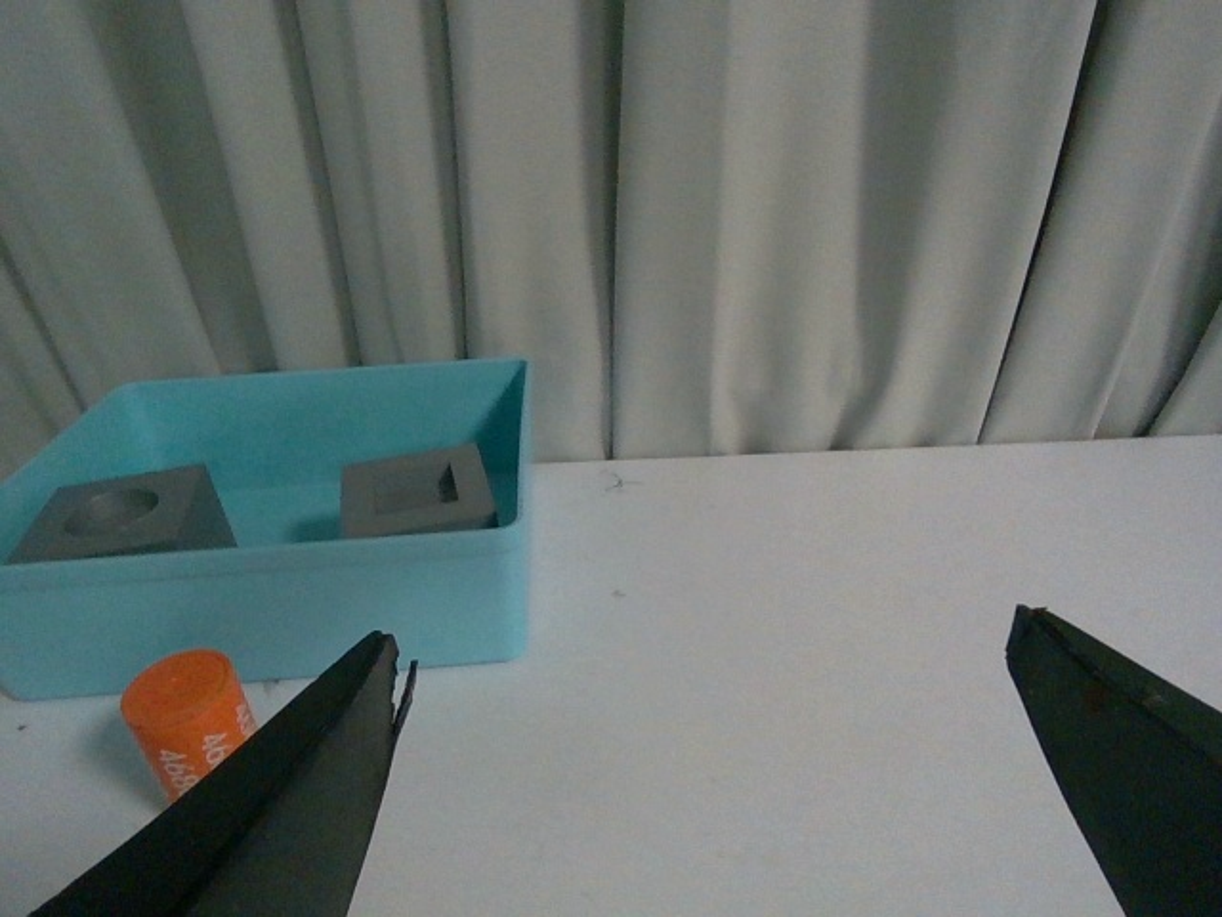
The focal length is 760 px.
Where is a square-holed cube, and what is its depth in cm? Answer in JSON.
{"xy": [426, 491], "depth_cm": 48.3}
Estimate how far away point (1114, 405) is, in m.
0.661
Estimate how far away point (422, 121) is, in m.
0.501
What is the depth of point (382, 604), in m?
0.422
